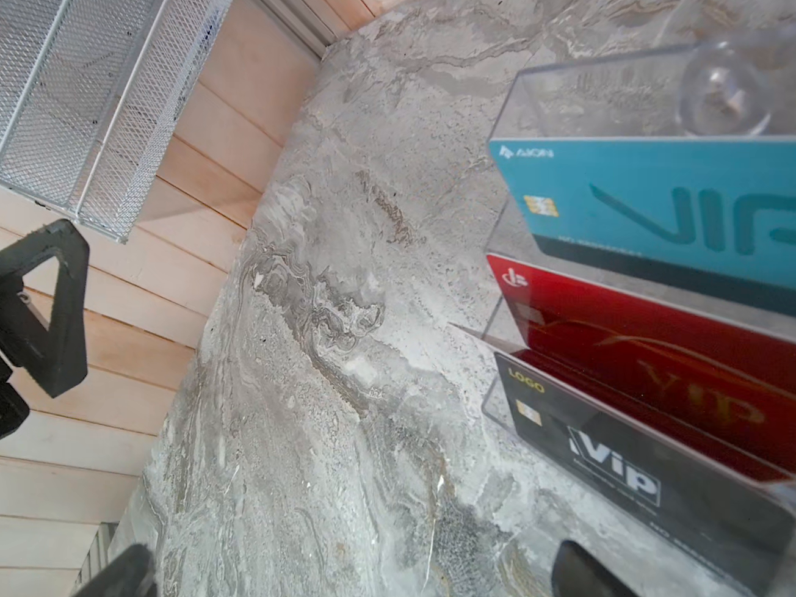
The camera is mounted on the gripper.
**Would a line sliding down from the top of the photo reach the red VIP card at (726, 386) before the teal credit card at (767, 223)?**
No.

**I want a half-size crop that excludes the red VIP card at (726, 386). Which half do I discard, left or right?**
Right.

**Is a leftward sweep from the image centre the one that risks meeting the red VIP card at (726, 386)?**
No.

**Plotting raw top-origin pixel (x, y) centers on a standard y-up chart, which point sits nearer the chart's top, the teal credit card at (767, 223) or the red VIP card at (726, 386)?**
The red VIP card.

